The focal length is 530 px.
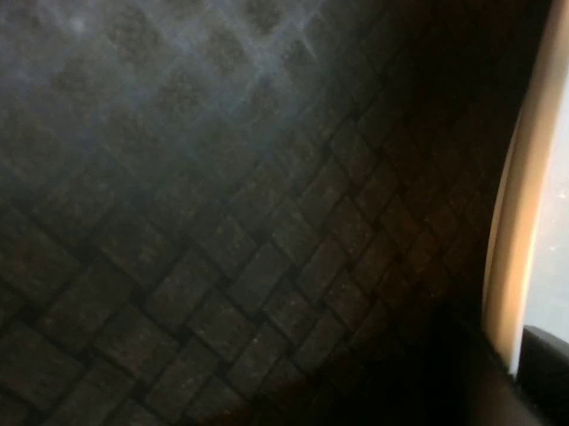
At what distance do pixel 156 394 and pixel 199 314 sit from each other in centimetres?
1.3

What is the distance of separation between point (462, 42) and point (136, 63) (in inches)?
2.71

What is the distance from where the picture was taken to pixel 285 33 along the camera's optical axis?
8.2cm

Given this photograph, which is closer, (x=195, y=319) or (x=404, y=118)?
(x=195, y=319)

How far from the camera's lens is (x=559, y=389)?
8.6 cm

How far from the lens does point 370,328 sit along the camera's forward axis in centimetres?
10.4

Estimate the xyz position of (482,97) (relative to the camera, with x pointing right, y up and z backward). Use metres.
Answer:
(0.042, 0.024, -0.114)

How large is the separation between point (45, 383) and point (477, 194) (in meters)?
0.091

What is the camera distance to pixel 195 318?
0.079 metres

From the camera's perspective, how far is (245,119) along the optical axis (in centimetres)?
8.0

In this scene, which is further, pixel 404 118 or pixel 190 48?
pixel 404 118

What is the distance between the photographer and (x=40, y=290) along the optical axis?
6.6cm

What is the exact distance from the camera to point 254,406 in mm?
88

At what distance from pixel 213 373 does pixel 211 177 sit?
0.030 metres

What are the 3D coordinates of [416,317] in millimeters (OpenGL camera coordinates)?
(28, -22, -113)

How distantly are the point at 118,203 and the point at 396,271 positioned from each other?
0.191ft

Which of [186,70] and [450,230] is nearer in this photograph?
[186,70]

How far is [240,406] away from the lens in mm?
86

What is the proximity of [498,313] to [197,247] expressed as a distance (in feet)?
0.187

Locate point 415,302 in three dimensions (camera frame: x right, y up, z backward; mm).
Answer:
(27, -19, -111)

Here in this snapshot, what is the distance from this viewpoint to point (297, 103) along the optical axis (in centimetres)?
8.6
